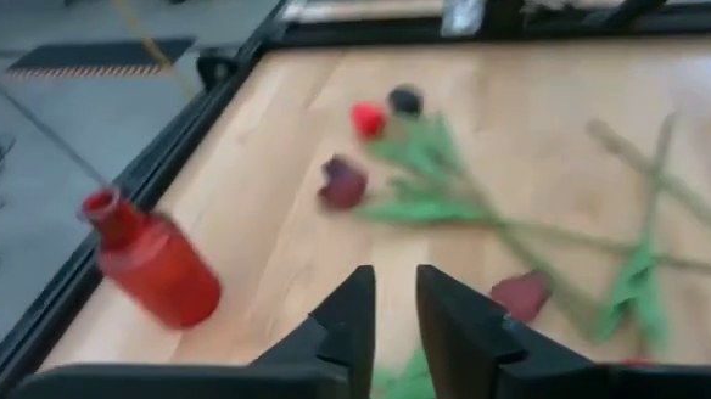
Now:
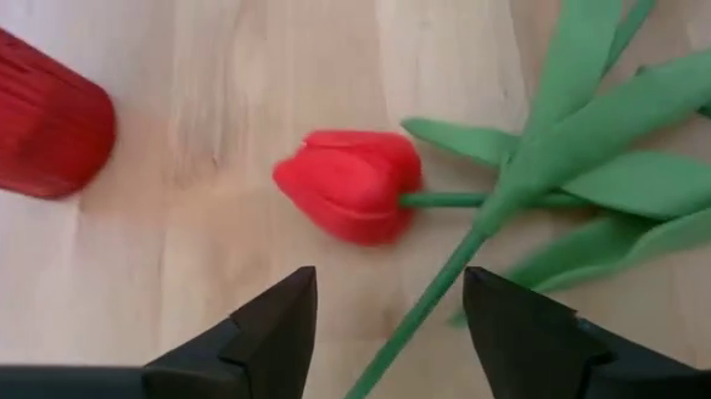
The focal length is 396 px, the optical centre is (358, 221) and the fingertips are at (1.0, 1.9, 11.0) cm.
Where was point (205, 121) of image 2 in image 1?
[265, 317]
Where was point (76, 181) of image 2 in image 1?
[187, 327]
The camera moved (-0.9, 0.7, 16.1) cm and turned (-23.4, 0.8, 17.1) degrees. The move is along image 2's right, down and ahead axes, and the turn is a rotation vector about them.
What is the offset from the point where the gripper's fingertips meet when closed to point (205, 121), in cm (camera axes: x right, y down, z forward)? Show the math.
Same point in image 1: (265, 317)
Lens distortion: small
Without the rotation = (265, 317) rotated by (23.4, -0.8, -17.1) degrees = (269, 179)
Parallax in x = 269 - 205 = 64 px
Pixels from centre = 269 - 358 = -89 px
Depth = (focal length · move right - pixels from centre · move ahead) / parallax = (396 · (-0.9) - (-89) · 16.1) / 64 = (-356.4 - (-1432.9)) / 64 = 1076.5 / 64 = 16.8 cm
Right of the camera = (x - centre x) · depth / focal length = (205 - 358) · 16.8 / 396 = -6.5 cm
Down from the camera = (y - centre y) · depth / focal length = (121 - 221) · 16.8 / 396 = -4.2 cm
From the fingertips = (right, down, depth) - fingertips = (-6.5, -4.2, 16.8) - (1.0, 1.9, 11.0) = (-7.5, -6.1, 5.8) cm
Is that point where the fingertips would close? no
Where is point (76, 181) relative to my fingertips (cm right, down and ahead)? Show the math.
Same point in image 1: (187, 327)
Lens distortion: small
Without the rotation = (187, 327) rotated by (23.4, -0.8, -17.1) degrees = (202, 209)
Parallax in x = 202 - 76 = 126 px
Pixels from centre = 202 - 358 = -156 px
Depth = (focal length · move right - pixels from centre · move ahead) / parallax = (396 · (-0.9) - (-156) · 16.1) / 126 = (-356.4 - (-2511.6)) / 126 = 2155.2 / 126 = 17.1 cm
Right of the camera ≈ -12.4 cm
Down from the camera ≈ -1.7 cm
From the fingertips = (right, down, depth) - fingertips = (-12.4, -1.7, 17.1) - (1.0, 1.9, 11.0) = (-13.4, -3.6, 6.1) cm
Is that point where the fingertips would close? no
